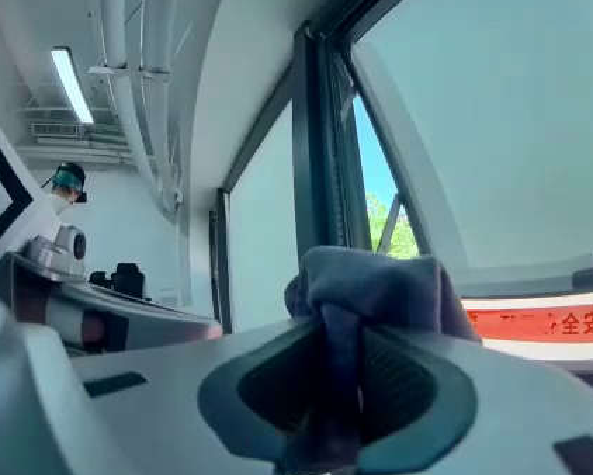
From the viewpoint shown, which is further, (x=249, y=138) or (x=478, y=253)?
(x=249, y=138)

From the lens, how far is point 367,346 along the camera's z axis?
0.095 m

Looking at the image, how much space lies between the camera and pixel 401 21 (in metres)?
0.326

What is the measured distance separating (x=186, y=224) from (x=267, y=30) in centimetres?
255.7

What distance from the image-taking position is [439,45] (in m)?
0.284

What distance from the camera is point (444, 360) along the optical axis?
0.055 m

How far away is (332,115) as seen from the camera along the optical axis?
394mm

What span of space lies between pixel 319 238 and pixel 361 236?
102mm

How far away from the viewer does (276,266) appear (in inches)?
41.03

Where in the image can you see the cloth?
(371,271)

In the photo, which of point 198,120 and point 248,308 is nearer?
point 198,120

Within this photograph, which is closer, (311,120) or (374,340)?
(374,340)

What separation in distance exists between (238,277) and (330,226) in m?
1.385

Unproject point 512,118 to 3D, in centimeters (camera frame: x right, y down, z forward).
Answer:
(39.7, -21.9, 22.9)

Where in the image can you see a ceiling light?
(75, 86)

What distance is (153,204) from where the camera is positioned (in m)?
2.788

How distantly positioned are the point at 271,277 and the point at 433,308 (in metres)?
1.037

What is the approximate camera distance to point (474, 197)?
0.351m

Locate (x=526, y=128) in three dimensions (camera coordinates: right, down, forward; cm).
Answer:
(41.5, -19.4, 21.4)
